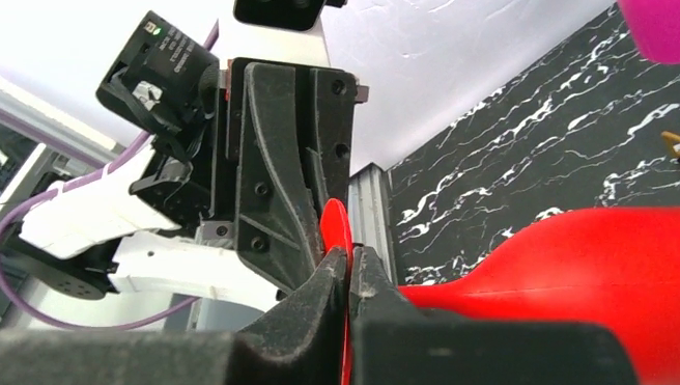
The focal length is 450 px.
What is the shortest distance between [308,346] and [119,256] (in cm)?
50.3

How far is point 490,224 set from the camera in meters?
0.538

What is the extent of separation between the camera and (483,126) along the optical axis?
637 mm

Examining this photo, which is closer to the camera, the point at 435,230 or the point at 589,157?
the point at 589,157

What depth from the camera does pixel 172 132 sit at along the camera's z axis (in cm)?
30.1

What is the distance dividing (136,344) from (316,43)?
0.226 m

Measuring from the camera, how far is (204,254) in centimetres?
51.6

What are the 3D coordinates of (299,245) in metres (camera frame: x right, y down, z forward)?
(-0.018, 0.024, 0.207)

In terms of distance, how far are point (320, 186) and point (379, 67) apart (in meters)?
0.497

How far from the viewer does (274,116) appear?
211mm

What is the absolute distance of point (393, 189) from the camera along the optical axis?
723mm

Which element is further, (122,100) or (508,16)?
(508,16)

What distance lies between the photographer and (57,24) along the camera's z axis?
62.9 cm

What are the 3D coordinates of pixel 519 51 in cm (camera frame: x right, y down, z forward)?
(26.3, -20.6, 64.1)

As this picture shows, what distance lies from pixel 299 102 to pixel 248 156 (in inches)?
1.42

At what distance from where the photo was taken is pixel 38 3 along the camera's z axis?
23.98 inches

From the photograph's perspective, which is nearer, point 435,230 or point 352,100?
point 352,100
